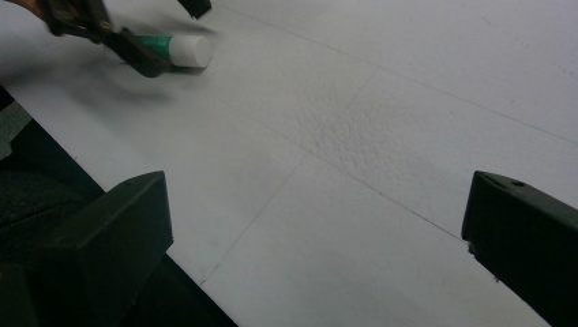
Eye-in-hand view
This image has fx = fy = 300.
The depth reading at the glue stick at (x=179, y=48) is 249 millimeters.
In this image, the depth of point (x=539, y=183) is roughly 172 millimeters.
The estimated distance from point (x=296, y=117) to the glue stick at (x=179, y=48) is 119 millimeters.
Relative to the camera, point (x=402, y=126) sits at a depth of 204 millimeters.
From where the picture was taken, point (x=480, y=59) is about 222 millimeters away.
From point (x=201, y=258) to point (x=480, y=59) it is 244 millimeters.
